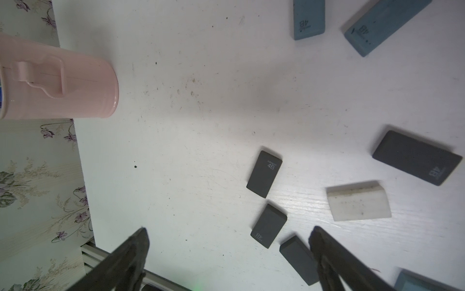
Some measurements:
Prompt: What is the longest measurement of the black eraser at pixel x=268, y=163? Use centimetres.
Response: 4.5

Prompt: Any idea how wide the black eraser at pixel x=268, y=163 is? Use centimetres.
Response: 2.4

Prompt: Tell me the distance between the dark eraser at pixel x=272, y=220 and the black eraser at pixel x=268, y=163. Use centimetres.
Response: 6.3

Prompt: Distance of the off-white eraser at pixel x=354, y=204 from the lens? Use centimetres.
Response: 14.9

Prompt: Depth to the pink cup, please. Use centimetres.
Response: 19.3

